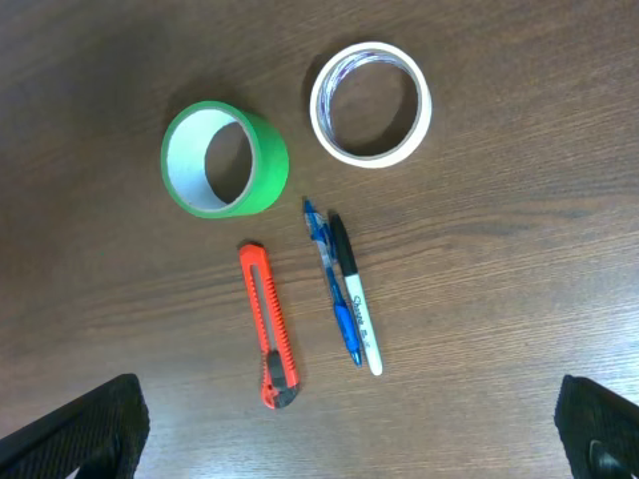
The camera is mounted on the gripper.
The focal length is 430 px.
- To push the green-edged tape roll seen at <201, 120> off the farther of the photo's left and right edges, which side of it do I poke, left or right?
- left
- If a divider is placed between the green-edged tape roll seen at <201, 120> and the white tape roll seen at <366, 52>, on which side of it in the image does the green-edged tape roll seen at <201, 120> end up, right or left?
- left
